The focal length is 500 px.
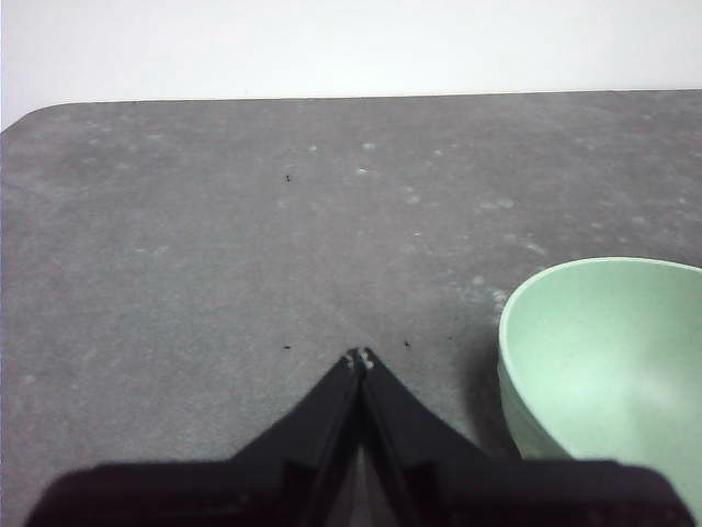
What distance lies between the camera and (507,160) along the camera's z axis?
0.551 metres

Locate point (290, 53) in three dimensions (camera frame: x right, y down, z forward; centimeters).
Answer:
(-9.7, -29.5, 69.8)

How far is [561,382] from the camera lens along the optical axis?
10.31 inches

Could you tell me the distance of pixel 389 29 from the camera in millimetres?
696

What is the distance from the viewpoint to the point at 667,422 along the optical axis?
0.253 metres

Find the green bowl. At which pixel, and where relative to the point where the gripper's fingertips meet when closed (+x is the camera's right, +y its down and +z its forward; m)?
[609, 374], offset (0.134, 0.032, 0.135)

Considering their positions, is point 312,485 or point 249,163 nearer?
point 312,485

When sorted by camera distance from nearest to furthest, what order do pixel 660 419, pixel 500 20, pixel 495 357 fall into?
1. pixel 660 419
2. pixel 495 357
3. pixel 500 20

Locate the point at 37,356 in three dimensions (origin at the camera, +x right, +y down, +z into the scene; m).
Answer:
(-0.190, 0.054, 0.296)

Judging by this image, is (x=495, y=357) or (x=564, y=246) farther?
(x=564, y=246)

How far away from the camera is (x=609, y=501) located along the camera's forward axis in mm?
52

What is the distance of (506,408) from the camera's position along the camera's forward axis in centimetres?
20.9

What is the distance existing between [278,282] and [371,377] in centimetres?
25.7

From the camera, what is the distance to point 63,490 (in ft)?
0.179

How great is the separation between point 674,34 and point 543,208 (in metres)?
0.509

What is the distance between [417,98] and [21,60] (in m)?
0.540

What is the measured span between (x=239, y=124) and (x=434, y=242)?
352mm

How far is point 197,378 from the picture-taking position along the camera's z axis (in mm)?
285
